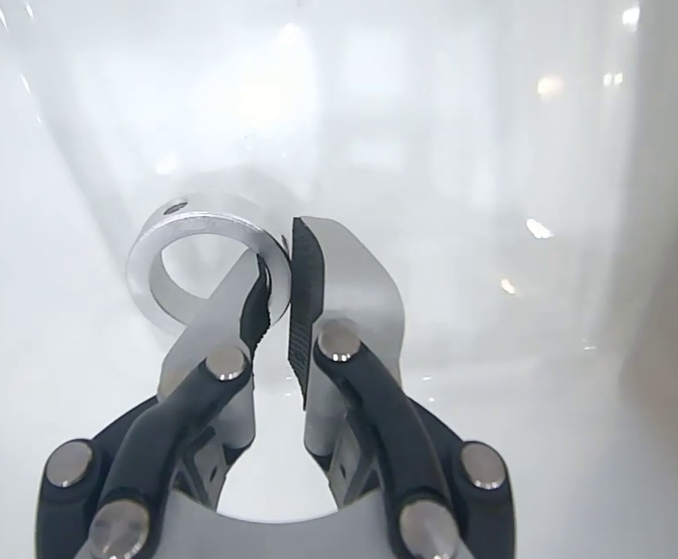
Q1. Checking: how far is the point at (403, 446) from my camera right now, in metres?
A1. 0.073 m

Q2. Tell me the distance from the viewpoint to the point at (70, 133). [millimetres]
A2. 120 mm

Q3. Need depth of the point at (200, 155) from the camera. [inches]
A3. 4.9 in

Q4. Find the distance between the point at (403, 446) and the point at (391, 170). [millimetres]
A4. 84 mm

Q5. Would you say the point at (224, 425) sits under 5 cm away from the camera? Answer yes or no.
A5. no

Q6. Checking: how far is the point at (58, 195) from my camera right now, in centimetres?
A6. 13.2 cm

